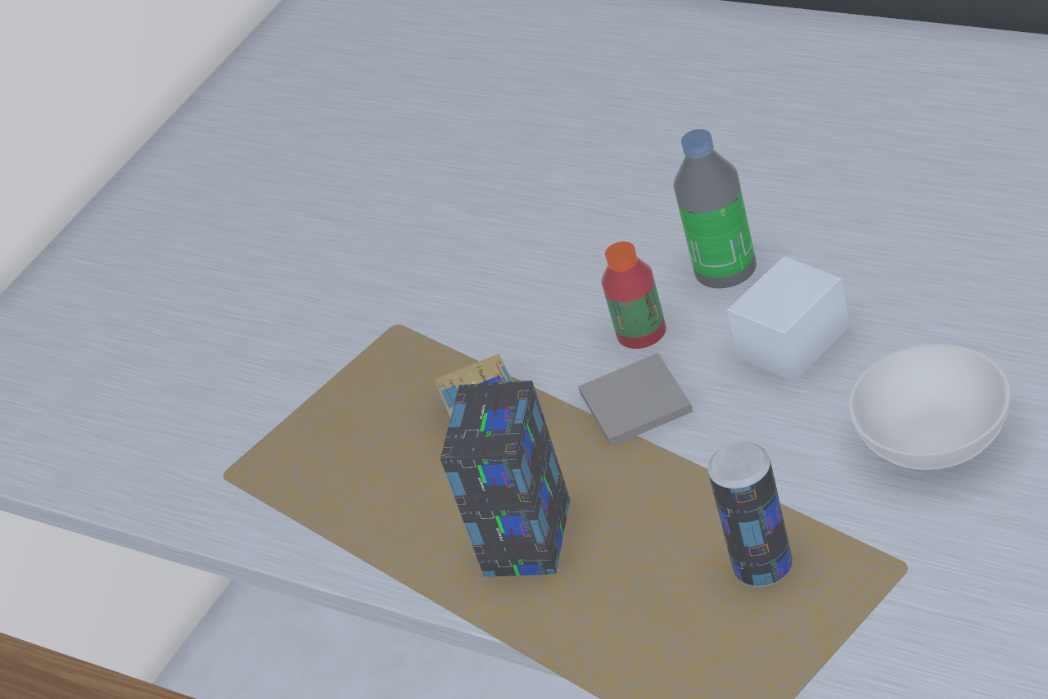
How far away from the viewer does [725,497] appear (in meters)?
1.763

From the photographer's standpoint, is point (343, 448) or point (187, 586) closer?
point (343, 448)

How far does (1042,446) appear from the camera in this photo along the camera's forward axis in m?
1.880

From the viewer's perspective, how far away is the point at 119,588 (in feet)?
8.875

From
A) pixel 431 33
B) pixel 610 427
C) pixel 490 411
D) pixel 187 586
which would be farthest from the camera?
pixel 187 586

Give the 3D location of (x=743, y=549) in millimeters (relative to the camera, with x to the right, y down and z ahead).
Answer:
(188, 171, 1802)

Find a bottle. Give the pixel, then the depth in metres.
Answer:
(632, 298), 2.058 metres

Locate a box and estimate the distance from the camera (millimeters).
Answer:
(788, 317), 1986 millimeters

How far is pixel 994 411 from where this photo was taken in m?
1.897

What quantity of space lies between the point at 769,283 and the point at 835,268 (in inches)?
4.85

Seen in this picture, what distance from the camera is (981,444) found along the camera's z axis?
6.039ft

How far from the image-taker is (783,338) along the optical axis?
77.86 inches

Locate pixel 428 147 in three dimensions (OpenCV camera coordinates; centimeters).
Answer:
(-11.1, -23.4, 244.5)

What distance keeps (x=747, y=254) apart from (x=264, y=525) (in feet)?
1.820

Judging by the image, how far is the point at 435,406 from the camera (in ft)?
6.921

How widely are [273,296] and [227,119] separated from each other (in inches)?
14.70

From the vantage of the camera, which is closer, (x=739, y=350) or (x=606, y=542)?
(x=606, y=542)

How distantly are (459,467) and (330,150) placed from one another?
765mm

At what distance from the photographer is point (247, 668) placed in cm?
277.6
